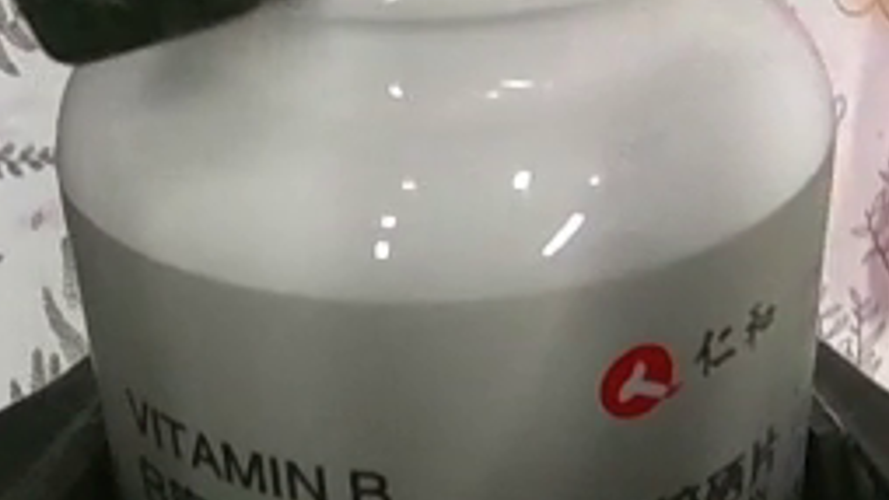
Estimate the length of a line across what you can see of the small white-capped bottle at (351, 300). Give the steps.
Physical size ~ 4.5 cm
Endpoints: (85, 300), (813, 300)
Apparent size = 813 - 85 = 728 px
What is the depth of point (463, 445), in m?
0.074
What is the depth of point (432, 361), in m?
0.072
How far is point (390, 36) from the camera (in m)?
0.072
